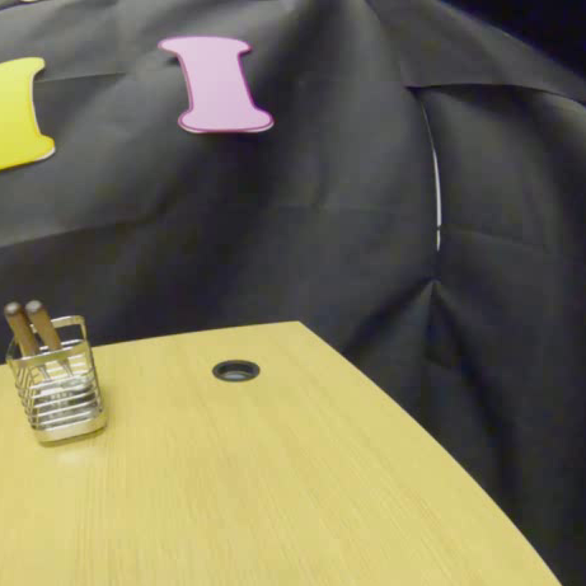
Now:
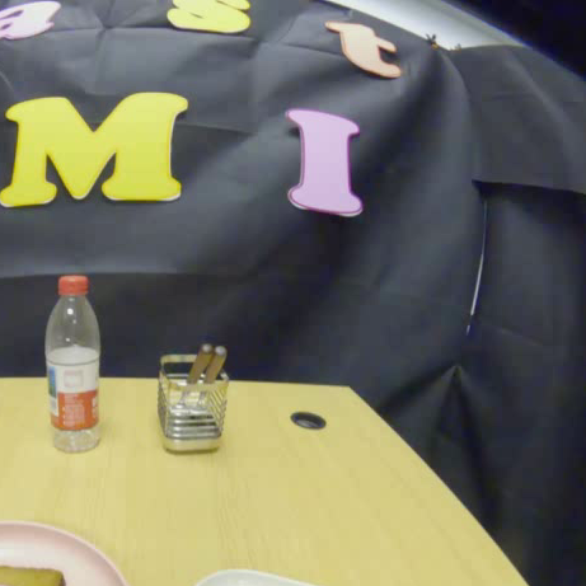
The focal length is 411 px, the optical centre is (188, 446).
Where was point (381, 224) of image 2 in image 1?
[306, 139]
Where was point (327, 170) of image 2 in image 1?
[220, 90]
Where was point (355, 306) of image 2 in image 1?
[292, 231]
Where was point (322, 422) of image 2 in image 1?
[254, 370]
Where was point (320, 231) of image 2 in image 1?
[229, 153]
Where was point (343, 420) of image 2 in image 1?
[284, 362]
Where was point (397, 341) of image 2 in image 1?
[353, 264]
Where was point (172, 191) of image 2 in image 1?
[44, 148]
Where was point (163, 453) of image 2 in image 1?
[37, 446]
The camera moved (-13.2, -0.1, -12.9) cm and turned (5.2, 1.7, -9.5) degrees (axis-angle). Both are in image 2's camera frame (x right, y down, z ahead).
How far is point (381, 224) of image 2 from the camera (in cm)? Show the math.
Match in image 1: (306, 139)
Lens distortion: too large to triangulate
Depth: about 68.4 cm
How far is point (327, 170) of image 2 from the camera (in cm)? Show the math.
Match in image 1: (220, 90)
Lens distortion: too large to triangulate
Depth: about 61.6 cm
